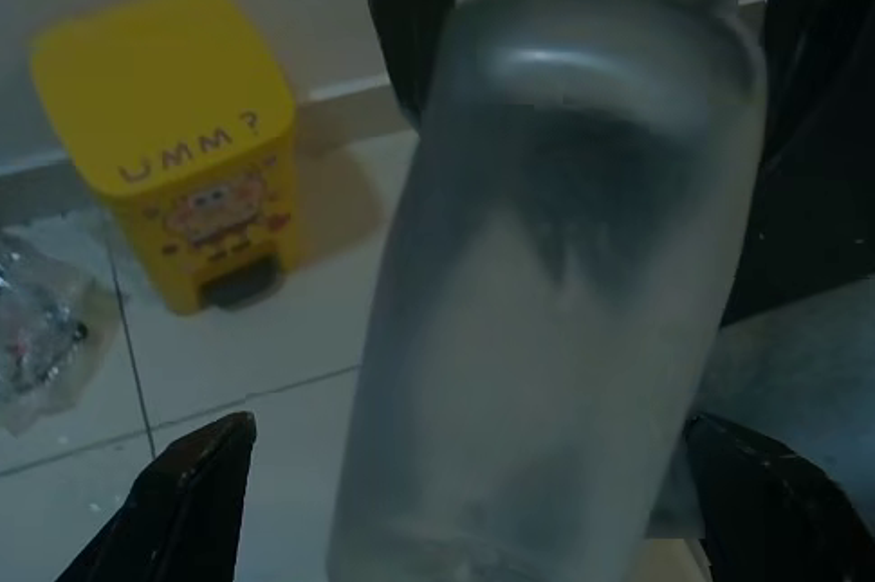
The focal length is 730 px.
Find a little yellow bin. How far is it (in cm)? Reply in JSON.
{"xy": [215, 148], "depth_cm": 70.6}
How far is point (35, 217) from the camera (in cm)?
93.8
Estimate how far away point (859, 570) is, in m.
0.072
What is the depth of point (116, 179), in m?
0.684
